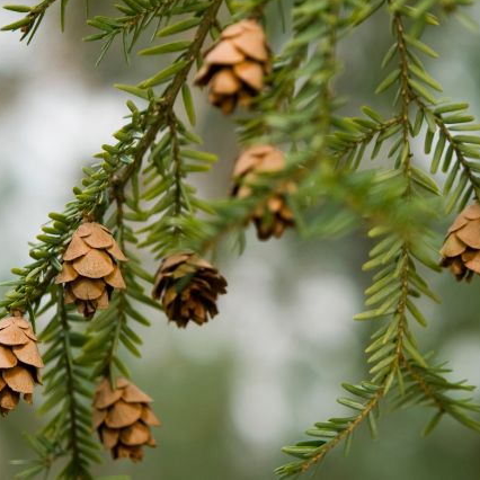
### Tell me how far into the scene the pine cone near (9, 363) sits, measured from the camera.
about 250 mm

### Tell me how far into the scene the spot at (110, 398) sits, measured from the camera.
about 274 mm

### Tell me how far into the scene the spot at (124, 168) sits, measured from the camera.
about 268 mm

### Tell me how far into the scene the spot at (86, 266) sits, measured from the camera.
about 246 mm

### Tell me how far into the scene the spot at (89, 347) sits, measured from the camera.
about 283 mm

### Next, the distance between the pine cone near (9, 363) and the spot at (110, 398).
about 30 mm

